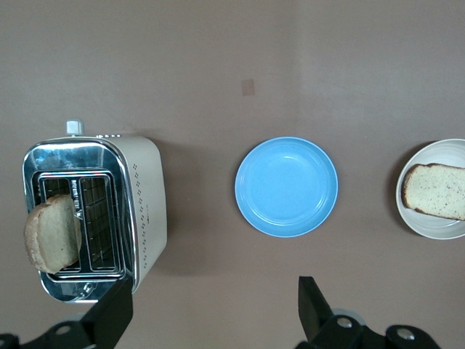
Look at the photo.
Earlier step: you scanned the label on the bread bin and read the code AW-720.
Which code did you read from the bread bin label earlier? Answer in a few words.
AW-720
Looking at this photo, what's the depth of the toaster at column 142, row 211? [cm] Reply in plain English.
Maybe 42.8 cm.
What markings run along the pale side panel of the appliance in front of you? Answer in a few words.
Small dark marks
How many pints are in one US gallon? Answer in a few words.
Eight pints
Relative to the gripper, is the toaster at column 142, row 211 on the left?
Yes
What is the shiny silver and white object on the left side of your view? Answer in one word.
Toaster
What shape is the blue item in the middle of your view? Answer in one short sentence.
The blue item is round.
